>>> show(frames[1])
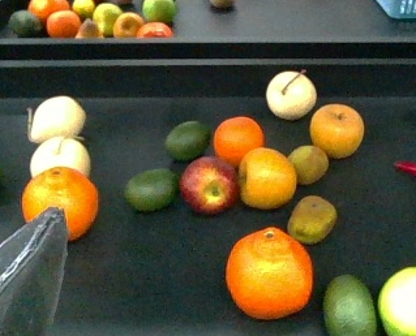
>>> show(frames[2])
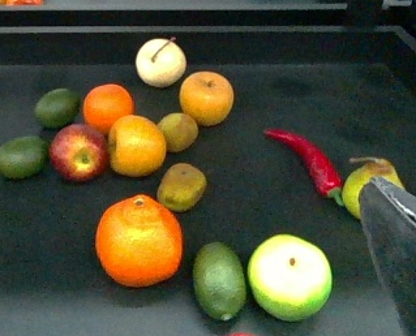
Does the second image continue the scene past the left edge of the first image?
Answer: no
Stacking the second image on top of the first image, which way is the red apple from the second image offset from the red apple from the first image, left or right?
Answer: left
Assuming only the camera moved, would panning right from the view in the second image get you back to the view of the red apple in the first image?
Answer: no
